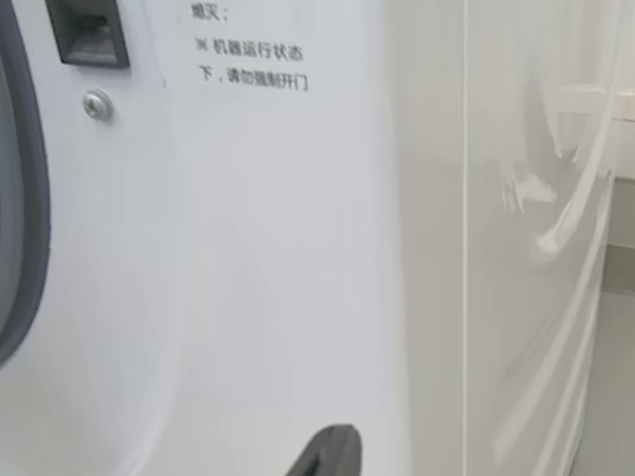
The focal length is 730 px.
- How far would I have to move to get from the spot at (431, 191) to the spot at (550, 385) in a straight line?
A: 301 mm
B: 569 mm
- A
- The spot at (431, 191) vs the spot at (550, 385), which is nearer the lens?
A: the spot at (431, 191)
B: the spot at (550, 385)
- A
- How far back from the spot at (406, 457) is the spot at (18, 175) along the optical axis?
A: 96 mm
B: 48 mm
- B
- What's the distance between the spot at (24, 431) and the spot at (100, 5)?
A: 369 mm
B: 116 mm
C: 65 mm
D: 207 mm
- D
- How distant is the spot at (18, 175) from the spot at (406, 457)?
A: 159 mm
B: 281 mm
- A
- The spot at (332, 269) and the spot at (24, 431): which of them is farther from the lens?
A: the spot at (332, 269)
B: the spot at (24, 431)
- B
